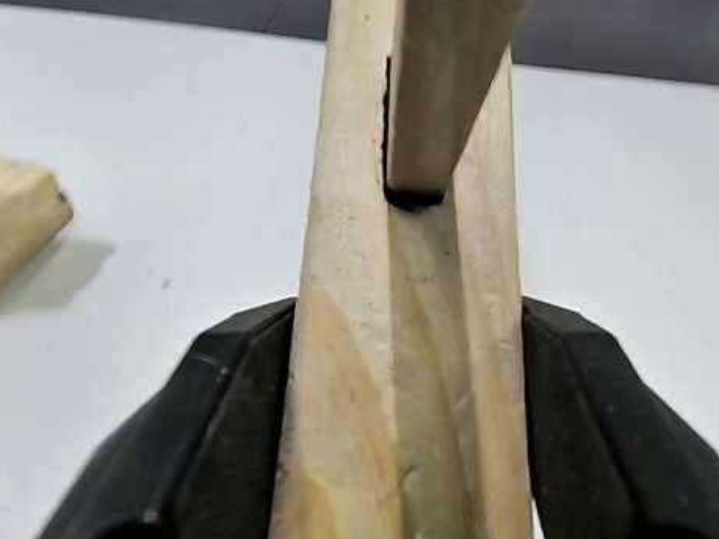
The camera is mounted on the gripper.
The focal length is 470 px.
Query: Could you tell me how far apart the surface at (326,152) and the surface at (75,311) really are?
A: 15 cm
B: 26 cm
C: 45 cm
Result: A
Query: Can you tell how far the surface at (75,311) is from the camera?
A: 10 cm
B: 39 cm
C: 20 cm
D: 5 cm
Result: C
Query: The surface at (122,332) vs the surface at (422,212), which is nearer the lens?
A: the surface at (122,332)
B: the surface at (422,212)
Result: B
